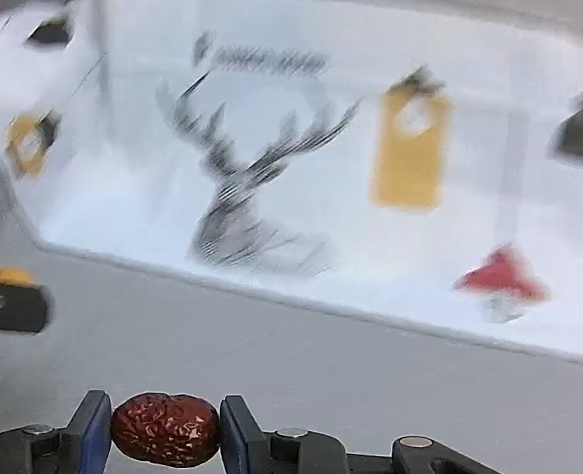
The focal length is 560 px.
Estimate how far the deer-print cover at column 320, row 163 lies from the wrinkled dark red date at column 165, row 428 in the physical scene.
approximately 0.423 metres
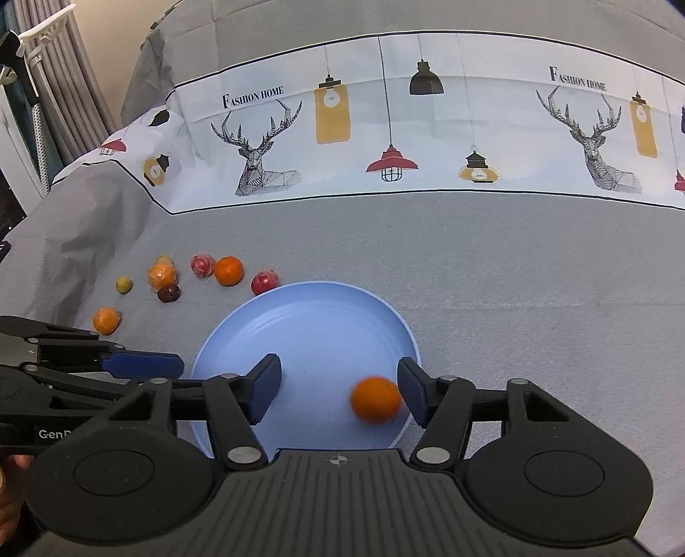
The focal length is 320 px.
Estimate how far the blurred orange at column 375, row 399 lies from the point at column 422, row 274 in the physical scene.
approximately 0.159 metres
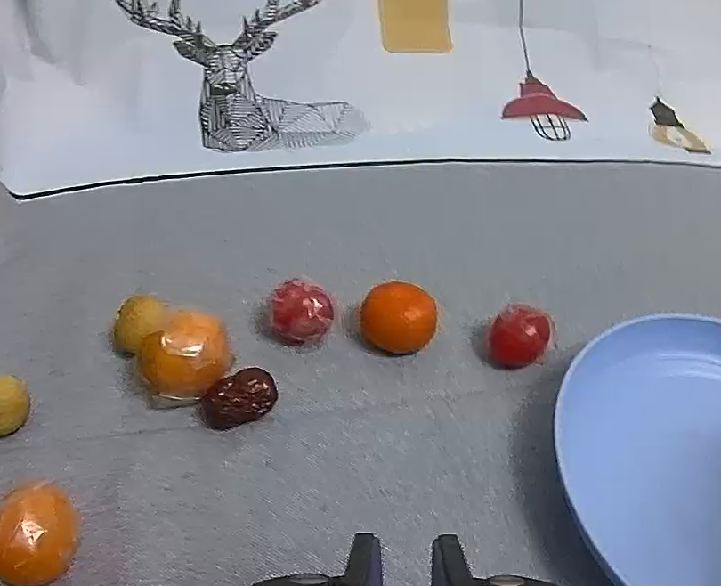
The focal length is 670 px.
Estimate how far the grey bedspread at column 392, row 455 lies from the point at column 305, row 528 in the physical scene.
approximately 0.052 metres
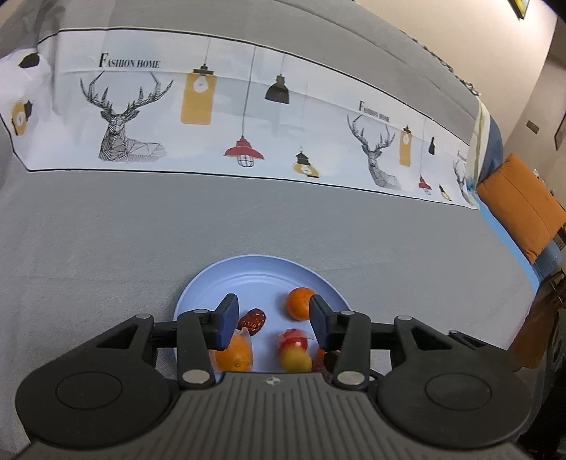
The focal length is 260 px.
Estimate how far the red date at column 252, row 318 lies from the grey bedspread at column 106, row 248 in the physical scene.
approximately 0.190 metres
